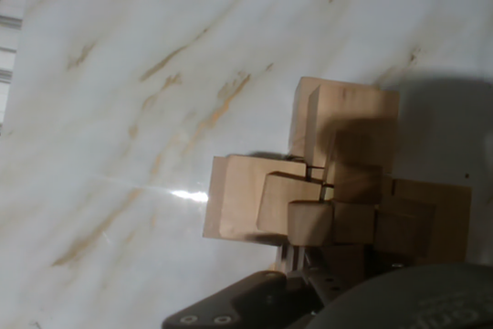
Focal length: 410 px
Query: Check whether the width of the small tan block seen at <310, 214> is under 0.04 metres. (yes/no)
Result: yes
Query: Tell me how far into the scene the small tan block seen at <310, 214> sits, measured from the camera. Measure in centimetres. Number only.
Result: 19.9
